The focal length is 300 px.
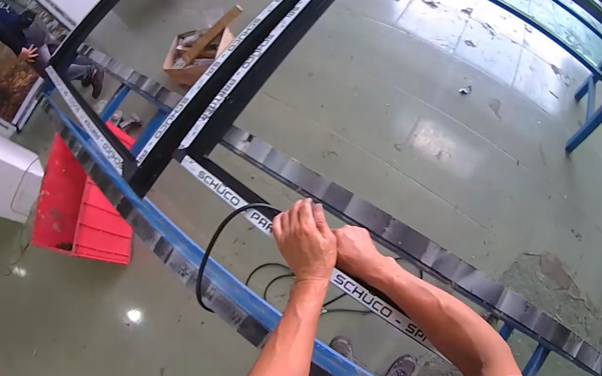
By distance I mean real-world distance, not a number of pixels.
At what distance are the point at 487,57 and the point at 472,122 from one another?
1.542 ft

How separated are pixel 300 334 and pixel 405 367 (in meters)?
1.010

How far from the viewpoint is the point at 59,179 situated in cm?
144.2

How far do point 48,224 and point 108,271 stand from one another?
49.3 centimetres

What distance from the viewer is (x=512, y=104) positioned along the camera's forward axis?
4.278ft

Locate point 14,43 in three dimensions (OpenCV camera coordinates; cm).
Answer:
(-194.0, -98.3, 114.5)

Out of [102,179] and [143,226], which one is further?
[102,179]

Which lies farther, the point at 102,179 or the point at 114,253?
the point at 114,253

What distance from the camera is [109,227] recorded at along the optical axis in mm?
1379

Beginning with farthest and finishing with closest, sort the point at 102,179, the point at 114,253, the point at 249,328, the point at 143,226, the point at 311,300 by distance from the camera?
the point at 114,253 > the point at 102,179 > the point at 143,226 > the point at 249,328 > the point at 311,300

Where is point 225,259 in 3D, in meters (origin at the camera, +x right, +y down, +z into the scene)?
(-0.359, 0.350, 1.386)

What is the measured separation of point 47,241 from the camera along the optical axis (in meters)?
1.324

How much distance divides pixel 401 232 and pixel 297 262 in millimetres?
201

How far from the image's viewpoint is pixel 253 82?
65.3 cm

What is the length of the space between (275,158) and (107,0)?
121.2 centimetres

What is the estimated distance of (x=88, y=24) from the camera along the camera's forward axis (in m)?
0.969

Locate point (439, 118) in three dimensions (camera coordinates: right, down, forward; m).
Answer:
(0.722, -0.341, 1.402)

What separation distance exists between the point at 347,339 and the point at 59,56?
1.791 meters

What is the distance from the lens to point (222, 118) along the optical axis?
2.085ft

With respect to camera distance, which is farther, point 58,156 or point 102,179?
point 58,156

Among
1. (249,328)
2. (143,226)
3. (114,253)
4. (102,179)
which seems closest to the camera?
(249,328)

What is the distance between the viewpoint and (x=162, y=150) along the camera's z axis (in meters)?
0.618

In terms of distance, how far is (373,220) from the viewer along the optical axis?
1.753ft
